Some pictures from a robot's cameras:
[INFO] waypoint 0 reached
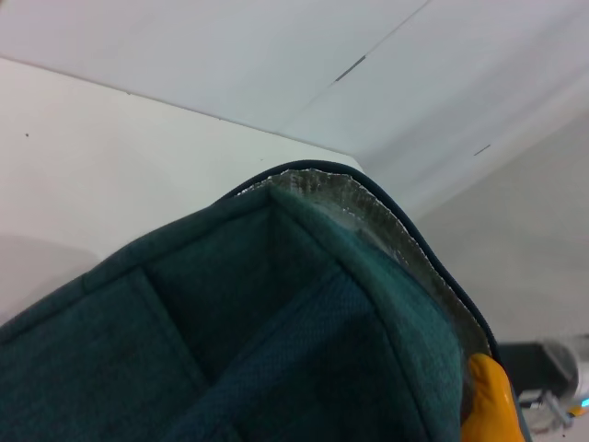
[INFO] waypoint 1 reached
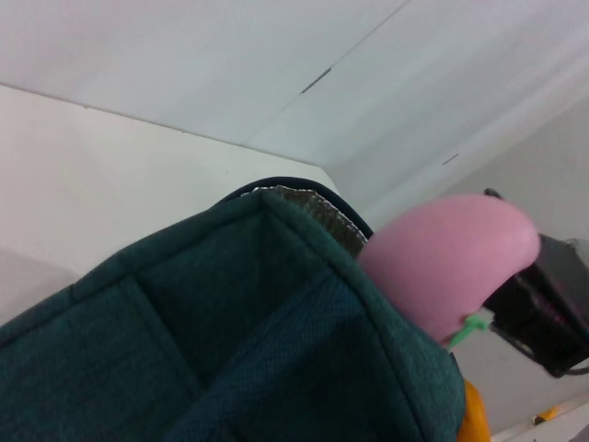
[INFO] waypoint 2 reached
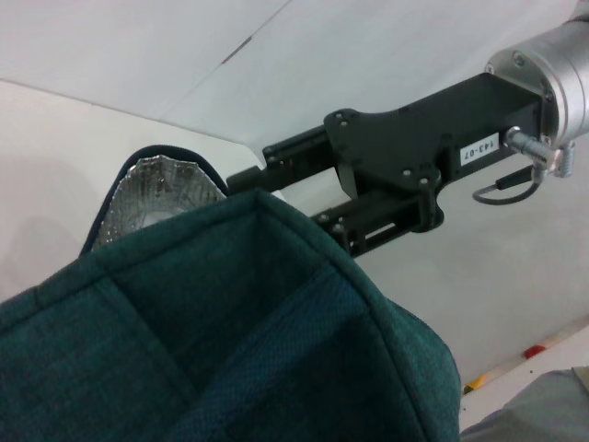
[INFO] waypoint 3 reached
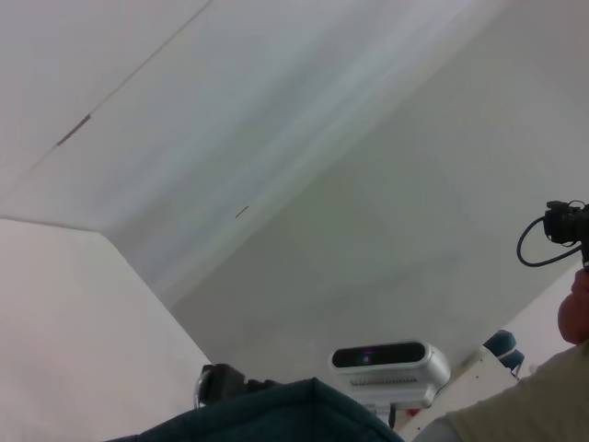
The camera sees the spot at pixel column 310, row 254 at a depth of 5 ft.
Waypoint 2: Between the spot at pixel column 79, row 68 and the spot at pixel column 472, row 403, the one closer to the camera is the spot at pixel column 79, row 68.
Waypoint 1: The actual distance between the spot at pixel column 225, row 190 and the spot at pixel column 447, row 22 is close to 1 ft.
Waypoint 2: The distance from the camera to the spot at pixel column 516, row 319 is 5 ft.
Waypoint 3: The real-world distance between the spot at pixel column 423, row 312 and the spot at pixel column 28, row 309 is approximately 4 ft.
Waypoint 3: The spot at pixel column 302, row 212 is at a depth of 5 ft.
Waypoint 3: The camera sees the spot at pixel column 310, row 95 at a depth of 3 ft.
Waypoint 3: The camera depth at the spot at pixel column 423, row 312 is 5 ft.
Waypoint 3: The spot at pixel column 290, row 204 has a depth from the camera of 5 ft.
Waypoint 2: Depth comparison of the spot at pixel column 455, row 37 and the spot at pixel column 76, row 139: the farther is the spot at pixel column 455, row 37.
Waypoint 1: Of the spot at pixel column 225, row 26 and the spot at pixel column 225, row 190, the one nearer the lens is the spot at pixel column 225, row 26.
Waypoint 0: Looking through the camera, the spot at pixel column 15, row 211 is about 1 ft away.
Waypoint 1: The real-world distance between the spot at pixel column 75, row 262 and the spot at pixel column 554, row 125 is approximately 4 ft.
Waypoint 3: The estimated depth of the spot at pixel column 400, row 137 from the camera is 5 ft.
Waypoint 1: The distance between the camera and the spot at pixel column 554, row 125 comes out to 5 ft.
